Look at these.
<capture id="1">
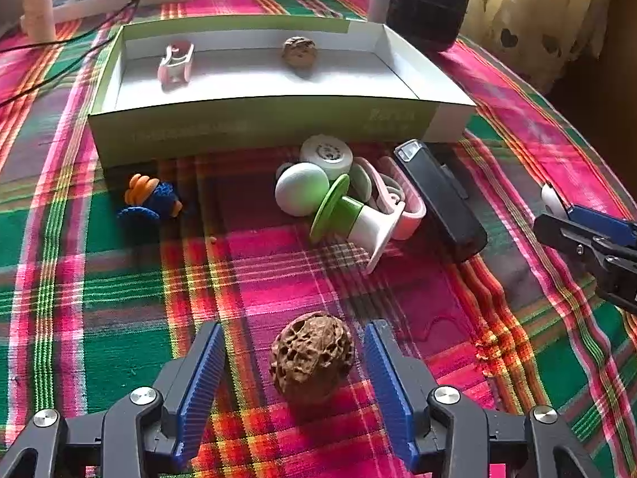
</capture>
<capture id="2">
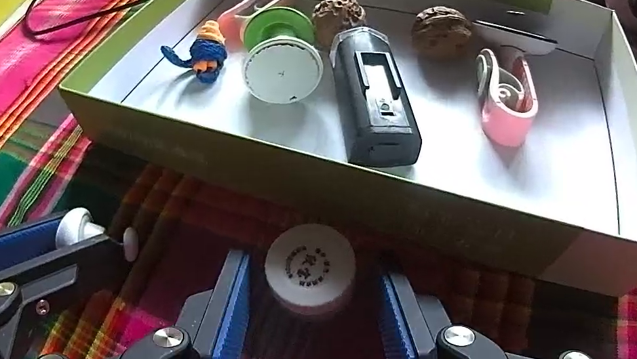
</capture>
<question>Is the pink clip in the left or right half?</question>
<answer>right</answer>
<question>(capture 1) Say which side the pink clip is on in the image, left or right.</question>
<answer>left</answer>
